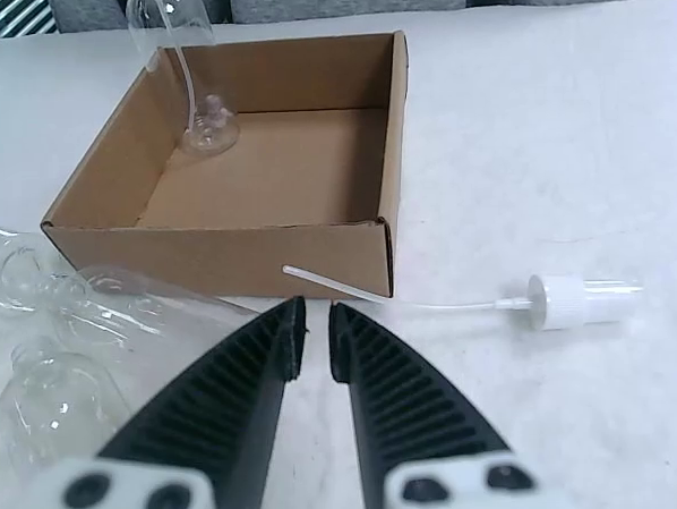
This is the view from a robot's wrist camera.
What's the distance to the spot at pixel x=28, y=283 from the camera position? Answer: I'd estimate 26.8 cm.
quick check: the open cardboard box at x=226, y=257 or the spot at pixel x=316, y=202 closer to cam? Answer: Should be the open cardboard box at x=226, y=257.
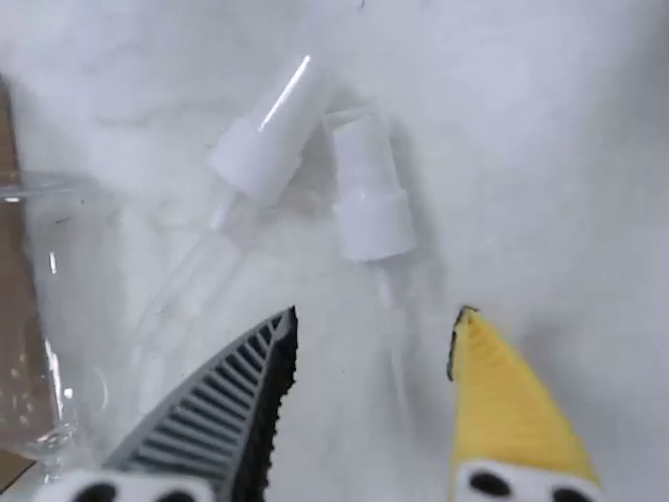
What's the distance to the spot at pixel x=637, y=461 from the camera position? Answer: I'd estimate 15.8 cm.
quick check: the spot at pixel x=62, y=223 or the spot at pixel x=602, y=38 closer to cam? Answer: Should be the spot at pixel x=602, y=38.
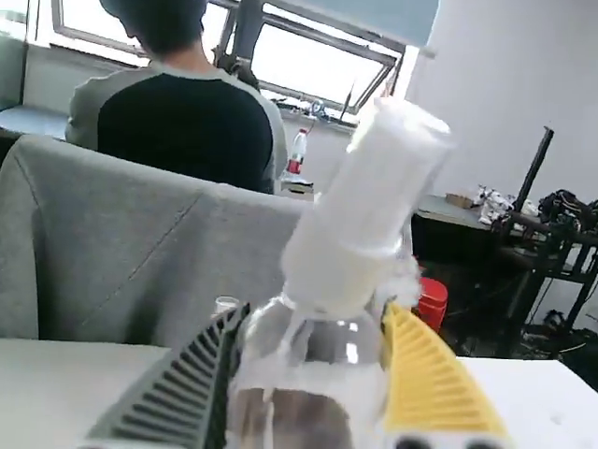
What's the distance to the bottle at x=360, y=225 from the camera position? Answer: I'd estimate 9.3 cm.
